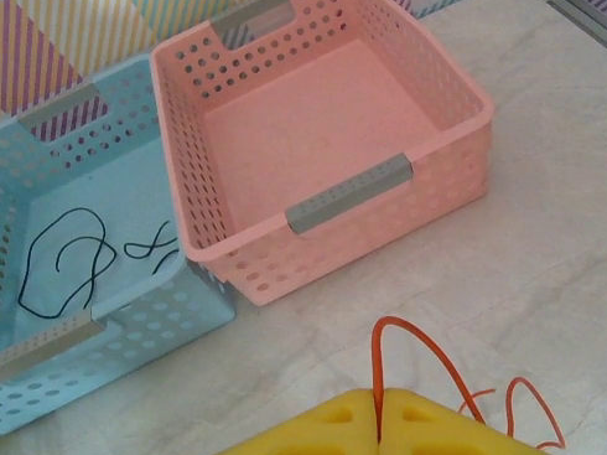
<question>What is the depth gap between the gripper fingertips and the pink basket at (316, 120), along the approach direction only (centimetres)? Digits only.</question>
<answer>39.3</answer>
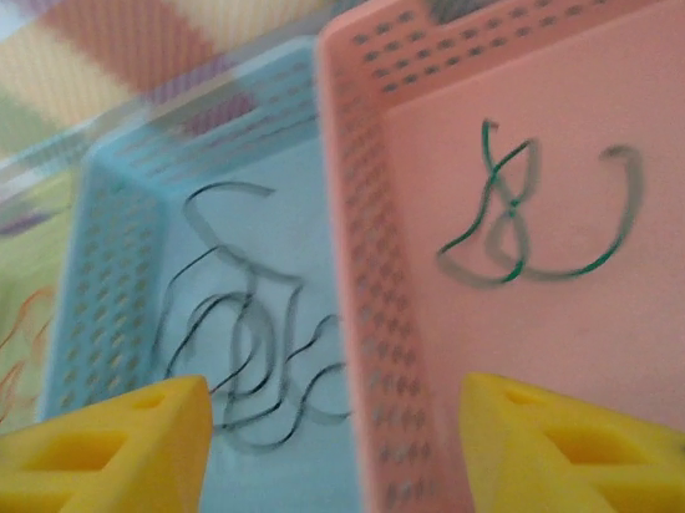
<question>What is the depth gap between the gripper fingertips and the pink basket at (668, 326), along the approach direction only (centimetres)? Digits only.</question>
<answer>11.1</answer>
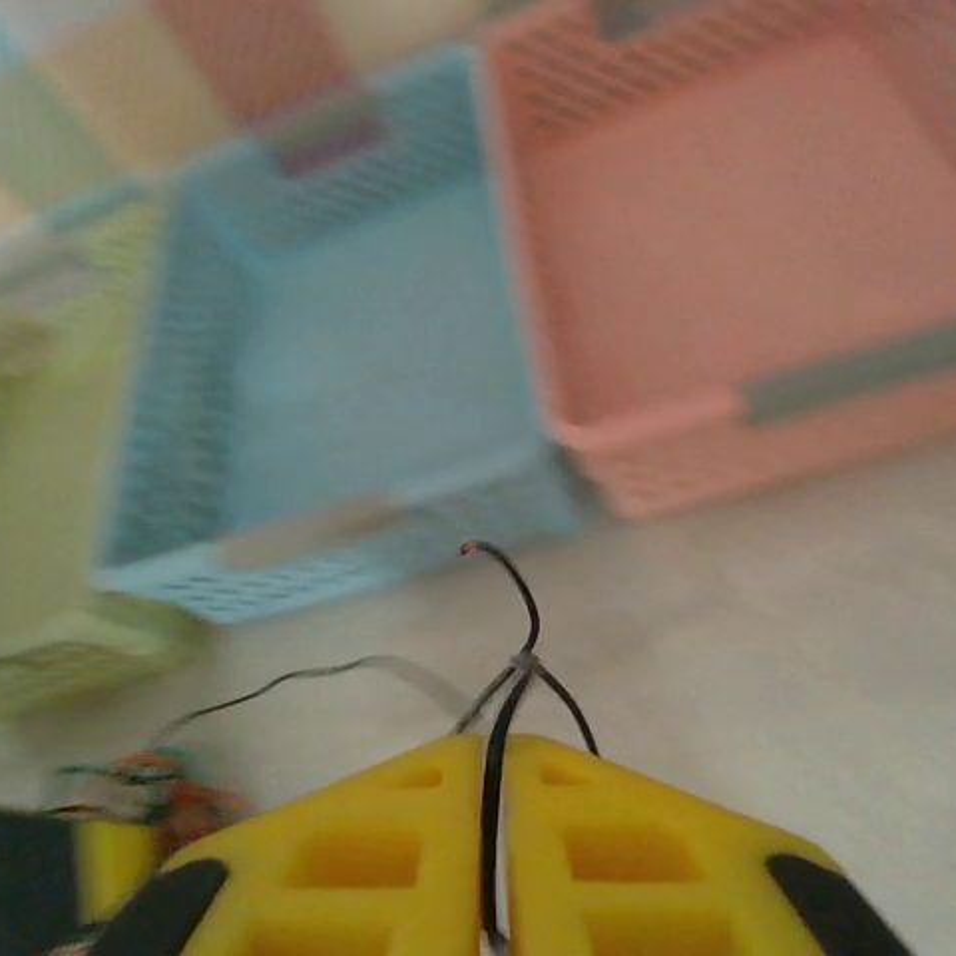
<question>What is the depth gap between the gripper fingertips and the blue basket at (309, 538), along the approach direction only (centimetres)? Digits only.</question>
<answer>19.1</answer>
